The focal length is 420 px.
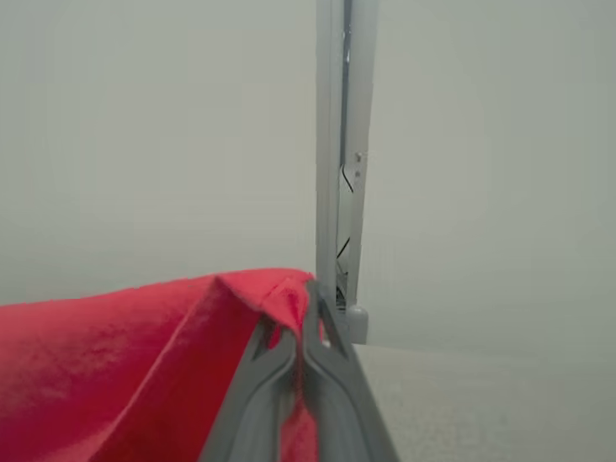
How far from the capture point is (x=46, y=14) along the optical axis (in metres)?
0.586

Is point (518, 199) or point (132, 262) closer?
point (518, 199)

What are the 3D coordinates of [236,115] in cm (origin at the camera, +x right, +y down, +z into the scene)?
(-10.5, -16.7, 61.1)

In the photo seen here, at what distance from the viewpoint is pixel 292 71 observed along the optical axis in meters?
0.580

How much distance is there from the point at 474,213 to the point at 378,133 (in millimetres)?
185

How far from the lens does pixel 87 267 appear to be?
73.4cm

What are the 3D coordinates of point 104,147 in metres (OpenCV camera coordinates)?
(-0.320, -0.131, 0.650)

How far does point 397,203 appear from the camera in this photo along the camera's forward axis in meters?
0.637

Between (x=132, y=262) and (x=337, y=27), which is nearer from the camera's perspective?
(x=337, y=27)

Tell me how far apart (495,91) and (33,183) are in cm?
72.5

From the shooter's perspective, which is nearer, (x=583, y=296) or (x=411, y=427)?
(x=411, y=427)

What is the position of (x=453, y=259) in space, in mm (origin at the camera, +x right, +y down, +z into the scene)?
(227, 46, 657)

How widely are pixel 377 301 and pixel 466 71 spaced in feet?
1.218

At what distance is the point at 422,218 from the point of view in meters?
0.639

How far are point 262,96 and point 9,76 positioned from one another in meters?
0.393

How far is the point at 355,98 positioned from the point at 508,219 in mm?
284

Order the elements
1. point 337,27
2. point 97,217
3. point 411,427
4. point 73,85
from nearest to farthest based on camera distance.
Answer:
point 411,427, point 337,27, point 73,85, point 97,217

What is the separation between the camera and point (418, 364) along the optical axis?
38.6 cm

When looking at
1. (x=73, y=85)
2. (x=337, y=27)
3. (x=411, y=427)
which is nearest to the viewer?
(x=411, y=427)

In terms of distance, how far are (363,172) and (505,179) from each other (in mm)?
198

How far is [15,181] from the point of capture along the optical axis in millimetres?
686

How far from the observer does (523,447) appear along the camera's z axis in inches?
11.49

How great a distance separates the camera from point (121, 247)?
0.712m
